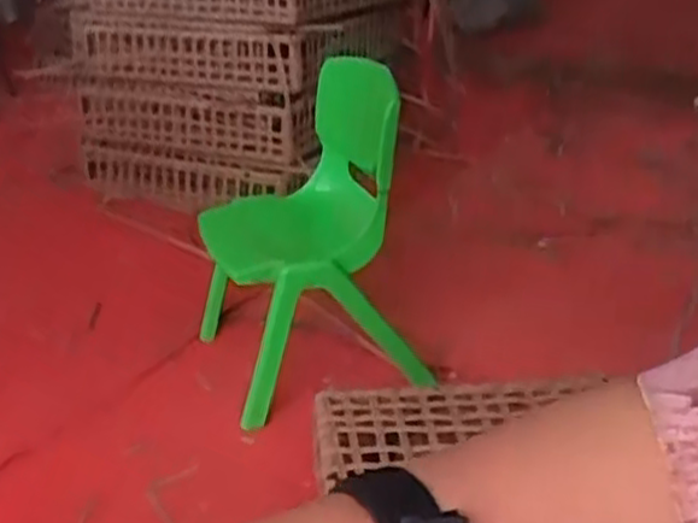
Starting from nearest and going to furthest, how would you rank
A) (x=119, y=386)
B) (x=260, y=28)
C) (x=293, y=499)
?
1. (x=293, y=499)
2. (x=119, y=386)
3. (x=260, y=28)

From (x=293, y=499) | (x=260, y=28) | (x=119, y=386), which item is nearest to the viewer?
(x=293, y=499)

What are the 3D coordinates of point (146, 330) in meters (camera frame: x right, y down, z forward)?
(-0.381, 0.130, 1.664)

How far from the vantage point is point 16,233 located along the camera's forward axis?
6.372 ft

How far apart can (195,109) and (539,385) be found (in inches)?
46.20

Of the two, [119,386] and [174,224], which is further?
[174,224]

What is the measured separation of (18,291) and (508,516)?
5.308 ft

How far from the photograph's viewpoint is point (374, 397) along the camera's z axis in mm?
1295

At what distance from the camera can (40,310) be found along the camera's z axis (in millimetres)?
1690

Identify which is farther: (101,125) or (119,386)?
(101,125)

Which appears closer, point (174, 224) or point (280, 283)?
point (280, 283)

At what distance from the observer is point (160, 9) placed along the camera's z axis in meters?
2.08

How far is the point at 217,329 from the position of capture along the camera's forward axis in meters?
1.61

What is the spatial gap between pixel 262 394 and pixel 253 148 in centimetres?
86.2

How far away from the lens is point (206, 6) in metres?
2.06

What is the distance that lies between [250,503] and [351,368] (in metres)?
0.42

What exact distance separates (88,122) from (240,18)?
0.49 meters

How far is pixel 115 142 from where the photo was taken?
2231mm

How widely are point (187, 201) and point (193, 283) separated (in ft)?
1.48

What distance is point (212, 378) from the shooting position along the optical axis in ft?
5.01

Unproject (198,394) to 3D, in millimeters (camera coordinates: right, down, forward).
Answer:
(-258, 228, 1518)

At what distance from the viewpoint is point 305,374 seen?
5.162ft

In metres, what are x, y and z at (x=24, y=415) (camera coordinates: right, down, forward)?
(-0.584, 0.277, 1.585)
